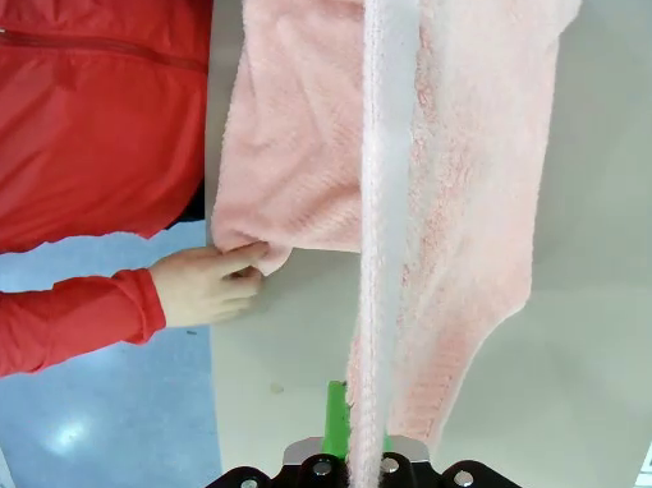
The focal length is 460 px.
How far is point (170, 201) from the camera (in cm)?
55.7
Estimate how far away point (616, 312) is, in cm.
46.2
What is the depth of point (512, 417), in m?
0.525
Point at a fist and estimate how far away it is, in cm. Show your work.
Location: (205, 286)
Endpoints: (207, 246), (216, 321)
Size in pixels = sqrt((216 - 207)^2 + (321 - 246)^2) = 76 px
True size ≈ 9.0 cm
Distance from the camera = focal length * true size / size in pixels = 460 * 9.0 / 76 = 54.5 cm
